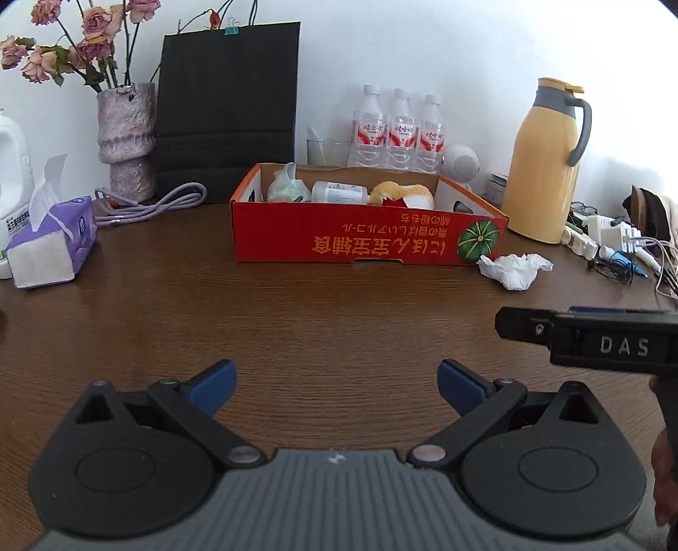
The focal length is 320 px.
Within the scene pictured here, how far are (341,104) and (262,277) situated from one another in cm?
43.4

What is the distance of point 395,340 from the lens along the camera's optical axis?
9.83 inches

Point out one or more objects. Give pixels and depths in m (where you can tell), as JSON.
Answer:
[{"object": "pale green bag", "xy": [288, 187], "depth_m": 0.456}, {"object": "shallow red cardboard box", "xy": [348, 237], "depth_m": 0.337}, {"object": "purple tissue pack", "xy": [55, 242]}, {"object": "small white bottle", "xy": [339, 193], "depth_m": 0.456}, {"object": "crumpled white tissue", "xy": [515, 269], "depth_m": 0.325}]

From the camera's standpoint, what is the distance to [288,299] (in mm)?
289

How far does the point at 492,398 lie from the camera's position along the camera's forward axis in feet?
0.263

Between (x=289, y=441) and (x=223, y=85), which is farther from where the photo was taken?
(x=223, y=85)

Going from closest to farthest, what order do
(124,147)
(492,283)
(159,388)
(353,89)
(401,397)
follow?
(159,388), (401,397), (492,283), (124,147), (353,89)

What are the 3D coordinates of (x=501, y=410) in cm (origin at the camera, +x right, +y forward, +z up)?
(4.5, 7.3, -3.4)

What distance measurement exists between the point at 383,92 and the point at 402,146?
4.75 inches

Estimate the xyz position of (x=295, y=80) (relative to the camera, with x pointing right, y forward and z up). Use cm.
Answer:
(-6.7, 43.0, 32.6)

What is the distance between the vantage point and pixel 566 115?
1.278 ft

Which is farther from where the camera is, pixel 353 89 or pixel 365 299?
pixel 353 89

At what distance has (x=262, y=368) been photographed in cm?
21.4

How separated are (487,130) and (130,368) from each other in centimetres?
75.8

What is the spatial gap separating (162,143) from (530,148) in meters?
0.654

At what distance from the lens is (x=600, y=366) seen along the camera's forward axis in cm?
9.5

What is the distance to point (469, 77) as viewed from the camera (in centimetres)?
53.3

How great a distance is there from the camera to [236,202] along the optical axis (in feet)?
0.996
